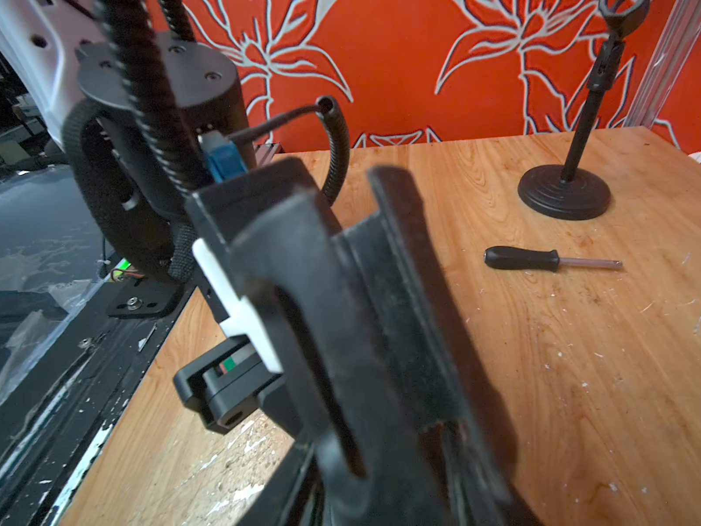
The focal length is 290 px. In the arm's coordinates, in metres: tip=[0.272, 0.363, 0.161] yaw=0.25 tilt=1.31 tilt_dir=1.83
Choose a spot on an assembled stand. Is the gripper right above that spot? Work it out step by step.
Assembled stand: pixel (569, 183)
Where the gripper would land: (396, 520)
Error right in the image ≈ 0.244 m
Error up in the image ≈ 0.333 m
Image right, in the arm's axes = (cos(yaw), sin(yaw)) = (cos(0.25), sin(0.25)) = (0.969, 0.247)
Image up, in the arm's axes = (-sin(yaw), cos(yaw)) = (-0.247, 0.969)
Move = error right × image right + error up × image up = 0.244 × (0.969, 0.247) + 0.333 × (-0.247, 0.969) = (0.154, 0.383) m
Goal = tip + move = (0.272, 0.363) + (0.154, 0.383) = (0.426, 0.746) m
Length of the move = √(0.154² + 0.383²) = 0.413 m
Lined up (within 0.02 m)? 0.413 ≥ 0.02, so no
